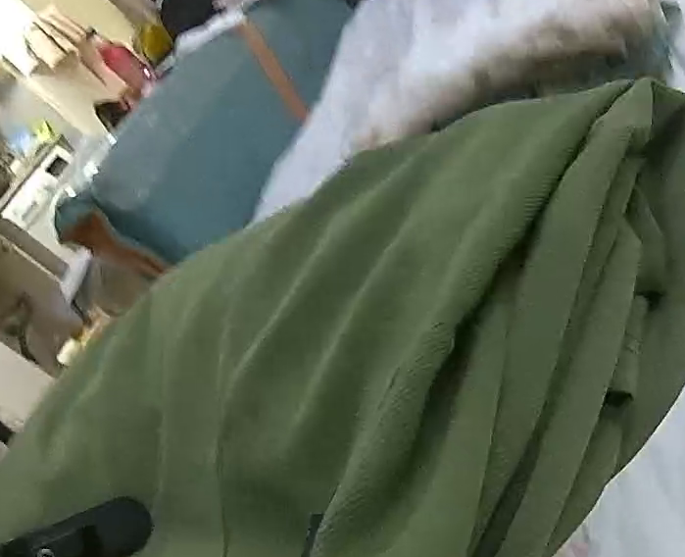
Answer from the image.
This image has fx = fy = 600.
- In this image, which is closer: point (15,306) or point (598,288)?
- Point (598,288)
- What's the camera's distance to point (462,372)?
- 0.098 meters
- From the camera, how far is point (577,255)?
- 0.102 meters
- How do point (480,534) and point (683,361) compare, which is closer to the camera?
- Point (480,534)
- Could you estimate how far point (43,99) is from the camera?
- 2.769 meters
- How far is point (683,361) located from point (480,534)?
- 0.061 meters
